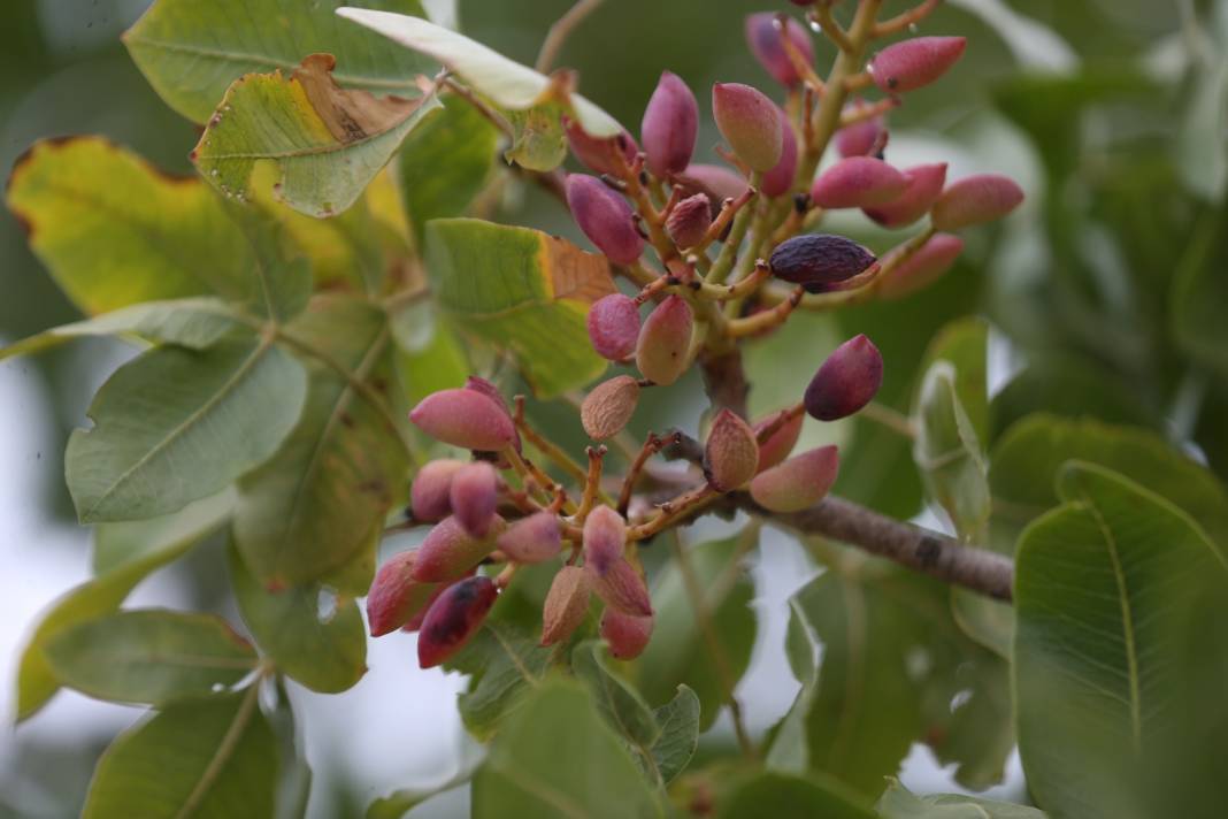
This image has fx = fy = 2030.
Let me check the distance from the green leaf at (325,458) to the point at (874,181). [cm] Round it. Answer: Approximately 12 centimeters.
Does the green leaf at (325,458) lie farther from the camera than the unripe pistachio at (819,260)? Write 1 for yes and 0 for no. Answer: 1
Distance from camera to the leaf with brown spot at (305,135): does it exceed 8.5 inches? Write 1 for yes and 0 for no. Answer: 1
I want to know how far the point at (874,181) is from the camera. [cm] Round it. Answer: About 35 centimeters.
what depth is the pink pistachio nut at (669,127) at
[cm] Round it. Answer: Roughly 35 centimeters from the viewpoint.
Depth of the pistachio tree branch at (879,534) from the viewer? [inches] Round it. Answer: Close to 15 inches.
